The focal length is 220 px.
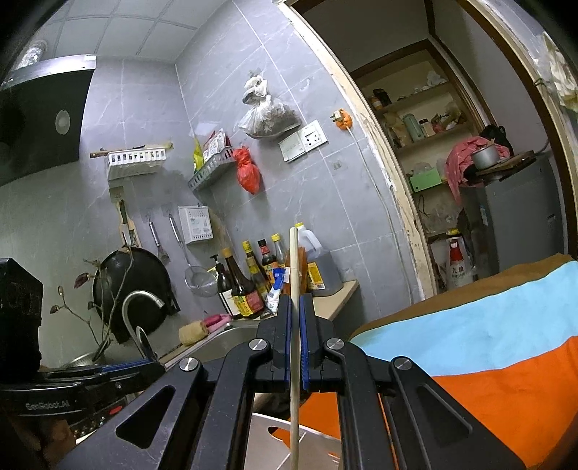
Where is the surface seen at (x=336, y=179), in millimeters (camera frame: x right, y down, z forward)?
(147, -204, 680)

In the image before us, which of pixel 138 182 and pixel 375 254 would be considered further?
pixel 138 182

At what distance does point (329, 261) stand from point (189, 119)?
104.5 cm

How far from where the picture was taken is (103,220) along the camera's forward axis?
0.593 meters

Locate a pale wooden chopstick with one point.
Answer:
(294, 260)

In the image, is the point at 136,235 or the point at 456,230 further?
the point at 456,230

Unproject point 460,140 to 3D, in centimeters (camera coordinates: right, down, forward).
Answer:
(141.2, -86.3, 129.4)

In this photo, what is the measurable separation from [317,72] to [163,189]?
2.511 feet

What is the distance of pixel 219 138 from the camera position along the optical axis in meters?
0.824

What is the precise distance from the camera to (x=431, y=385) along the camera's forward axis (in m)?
0.051

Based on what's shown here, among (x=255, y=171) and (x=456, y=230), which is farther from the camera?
(x=456, y=230)

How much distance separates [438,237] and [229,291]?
5.507 ft

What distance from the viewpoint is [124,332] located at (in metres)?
0.520

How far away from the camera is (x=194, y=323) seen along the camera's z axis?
70.8 centimetres

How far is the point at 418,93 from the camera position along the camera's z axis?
1.306 metres

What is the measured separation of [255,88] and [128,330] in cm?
92.1

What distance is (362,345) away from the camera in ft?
1.166

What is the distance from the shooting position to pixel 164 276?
2.327 ft
